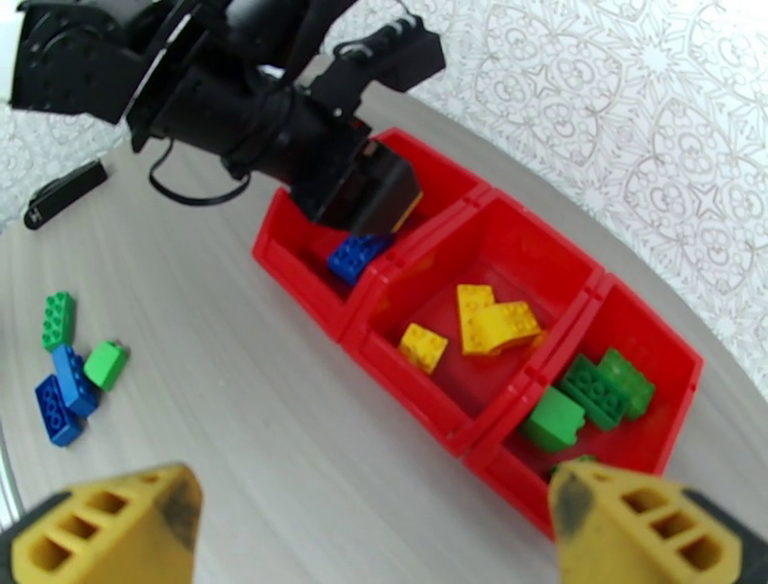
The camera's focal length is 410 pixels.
Is the claw left of the green lego at pixel 553,425? (Y/N) -> Y
Could you check if the green lego at pixel 553,425 is to the left or right of the blue lego at pixel 358,250 in this image? -> Right
which way do i move the gripper sideways to line up with the blue brick at pixel 78,394? -> Left
To line up with the long green studded plastic brick at pixel 60,304, should the gripper head left or head right? -> Left
